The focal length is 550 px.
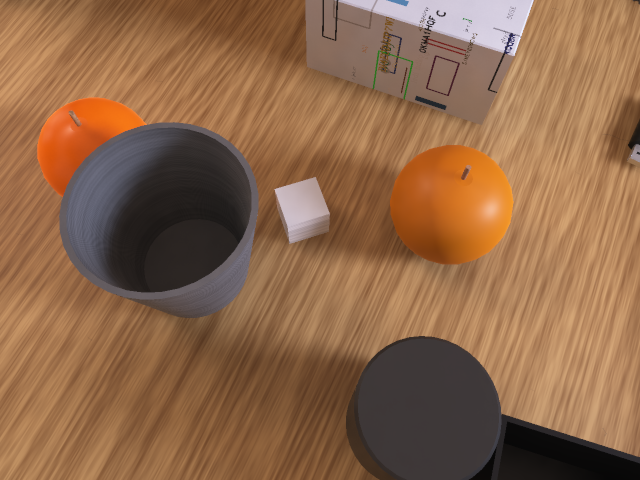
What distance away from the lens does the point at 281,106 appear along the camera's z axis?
358 millimetres

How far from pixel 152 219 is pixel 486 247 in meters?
0.18

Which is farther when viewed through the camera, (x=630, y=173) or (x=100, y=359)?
(x=630, y=173)

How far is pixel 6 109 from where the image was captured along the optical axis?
356 mm

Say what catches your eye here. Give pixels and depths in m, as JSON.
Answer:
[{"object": "cylinder", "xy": [424, 412], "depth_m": 0.217}]

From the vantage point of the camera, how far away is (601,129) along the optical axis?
13.89 inches

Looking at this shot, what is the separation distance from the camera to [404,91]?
35.3 centimetres

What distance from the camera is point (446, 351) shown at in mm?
227

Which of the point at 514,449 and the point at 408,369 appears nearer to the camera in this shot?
the point at 408,369

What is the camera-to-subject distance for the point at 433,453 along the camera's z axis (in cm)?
21.1

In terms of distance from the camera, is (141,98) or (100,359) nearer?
(100,359)

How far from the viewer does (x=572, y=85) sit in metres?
0.37

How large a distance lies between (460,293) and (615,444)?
106 millimetres

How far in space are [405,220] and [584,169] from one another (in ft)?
0.45

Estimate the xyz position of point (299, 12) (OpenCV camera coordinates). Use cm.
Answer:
(-1.4, -16.0, 39.0)

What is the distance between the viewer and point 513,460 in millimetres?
273

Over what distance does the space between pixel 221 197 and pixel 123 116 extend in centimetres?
6.8

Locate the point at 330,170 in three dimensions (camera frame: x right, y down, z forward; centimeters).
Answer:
(0.6, -4.3, 34.0)
